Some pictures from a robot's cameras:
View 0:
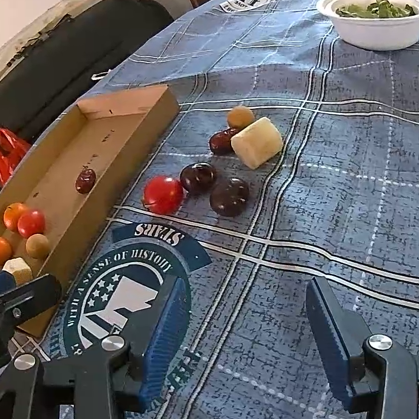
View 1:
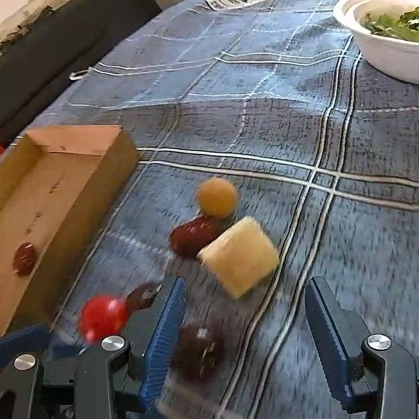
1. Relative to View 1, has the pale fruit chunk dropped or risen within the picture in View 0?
risen
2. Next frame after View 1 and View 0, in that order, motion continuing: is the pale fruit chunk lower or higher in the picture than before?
higher
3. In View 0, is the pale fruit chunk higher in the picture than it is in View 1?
yes
